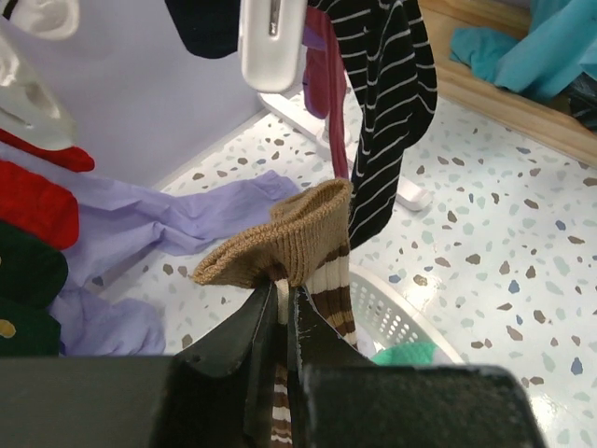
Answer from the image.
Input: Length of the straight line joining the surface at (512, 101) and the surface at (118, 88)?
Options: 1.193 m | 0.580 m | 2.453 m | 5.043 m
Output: 0.580 m
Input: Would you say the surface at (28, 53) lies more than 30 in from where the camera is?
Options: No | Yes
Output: No
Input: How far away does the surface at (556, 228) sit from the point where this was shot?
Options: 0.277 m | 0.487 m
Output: 0.487 m
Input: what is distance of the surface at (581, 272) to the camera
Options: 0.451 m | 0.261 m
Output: 0.451 m
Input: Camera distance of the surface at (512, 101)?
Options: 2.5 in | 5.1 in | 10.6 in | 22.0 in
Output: 22.0 in
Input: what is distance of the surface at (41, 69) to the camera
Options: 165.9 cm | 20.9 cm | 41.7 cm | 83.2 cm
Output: 41.7 cm
